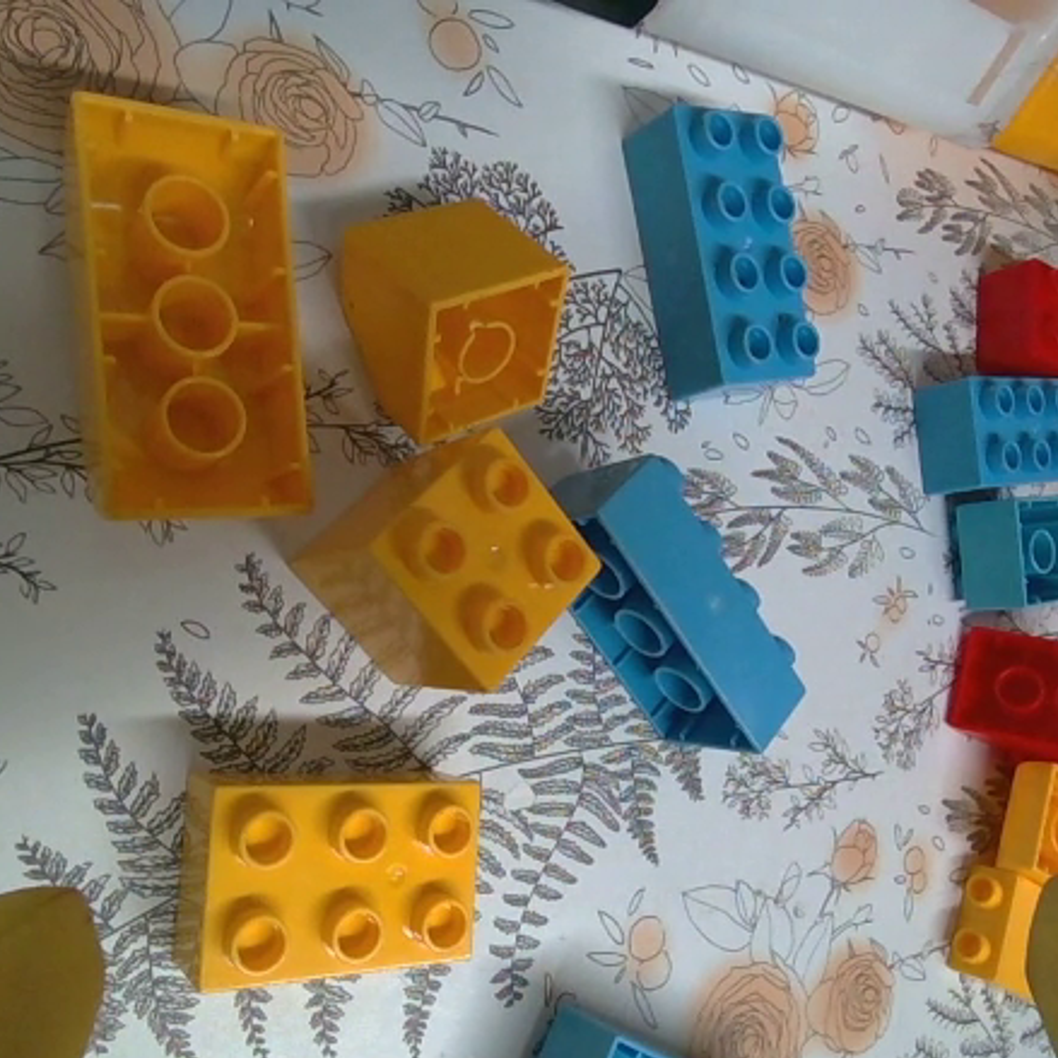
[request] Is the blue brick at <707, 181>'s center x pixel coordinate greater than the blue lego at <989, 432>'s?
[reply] no
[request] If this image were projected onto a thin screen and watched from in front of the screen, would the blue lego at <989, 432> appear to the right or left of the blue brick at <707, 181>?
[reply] right
